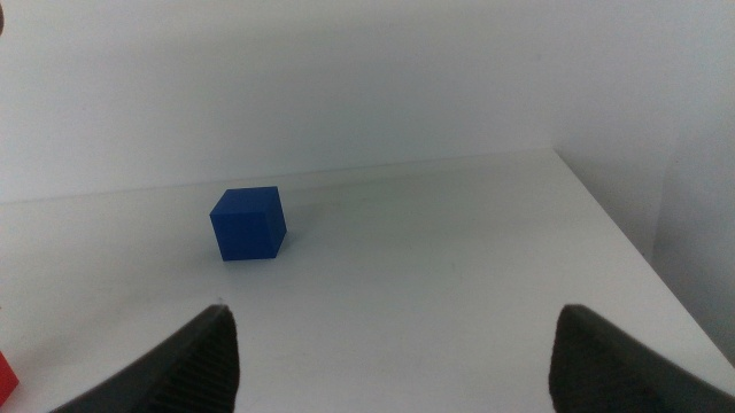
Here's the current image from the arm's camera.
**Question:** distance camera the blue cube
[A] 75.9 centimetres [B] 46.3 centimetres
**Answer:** B

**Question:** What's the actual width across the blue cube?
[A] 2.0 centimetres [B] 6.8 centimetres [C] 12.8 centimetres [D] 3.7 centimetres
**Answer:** B

